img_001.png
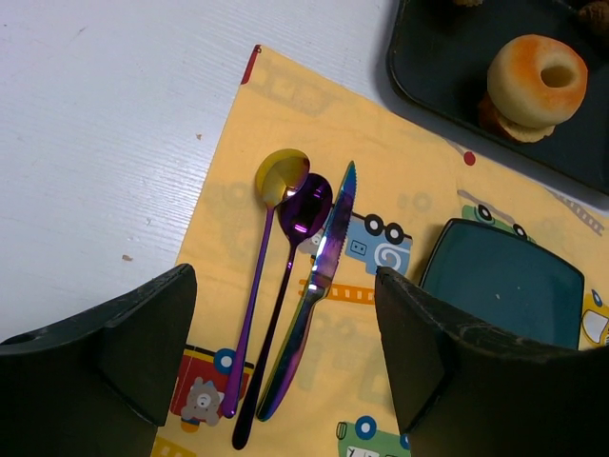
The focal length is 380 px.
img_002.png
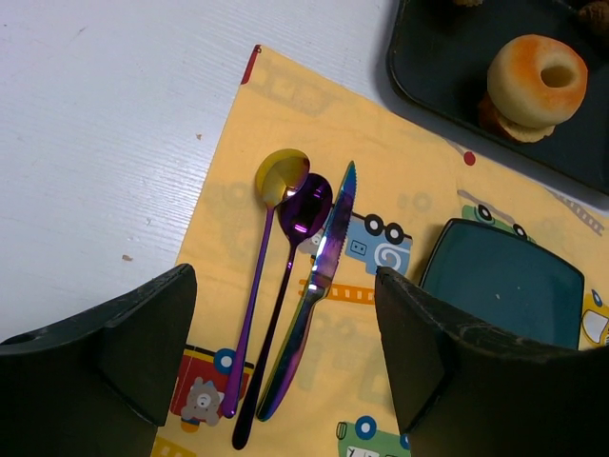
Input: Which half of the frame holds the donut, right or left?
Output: Right.
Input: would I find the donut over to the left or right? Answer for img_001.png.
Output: Right.
